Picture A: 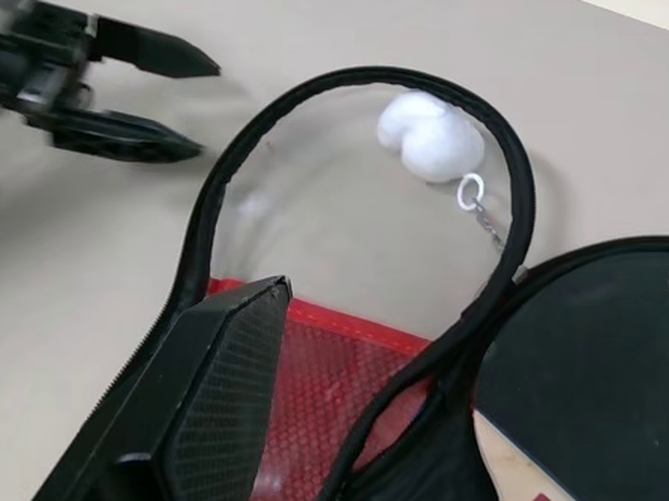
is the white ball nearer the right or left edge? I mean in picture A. right
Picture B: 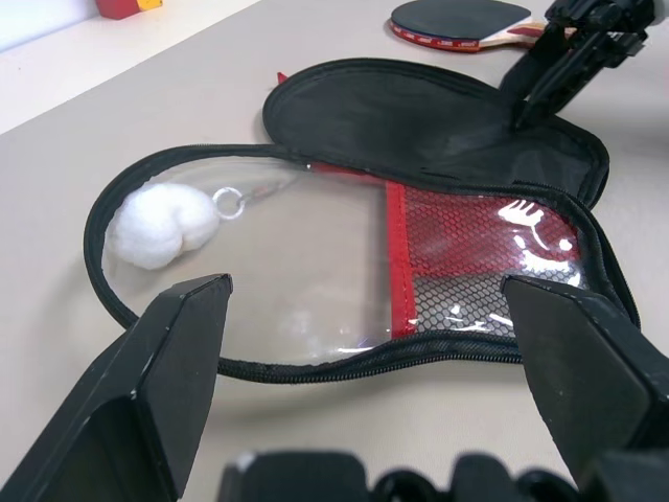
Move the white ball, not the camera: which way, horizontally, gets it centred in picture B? right
